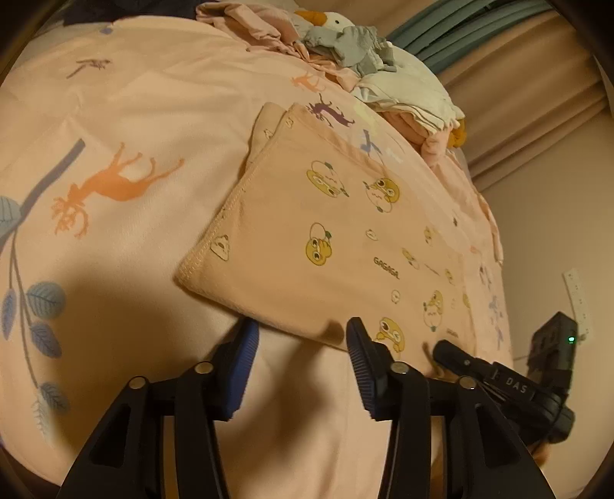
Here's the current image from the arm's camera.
**Which has the larger depth value, the spot at pixel (392, 144) or the spot at pixel (342, 434)?**
spot at pixel (392, 144)

**From the spot at pixel (392, 144), how far is the spot at pixel (422, 200), in inches? Just the number.**
5.7

**What is the direct line distance between the spot at pixel (345, 393) and the spot at pixel (486, 157), in inches? Just the number.**
70.3

**If you measured from the camera, would the spot at pixel (345, 393) or the spot at pixel (422, 200) be closer?**
spot at pixel (345, 393)

**How far does the camera sit from the spot at pixel (486, 157), in inches? Just the number.**
45.4

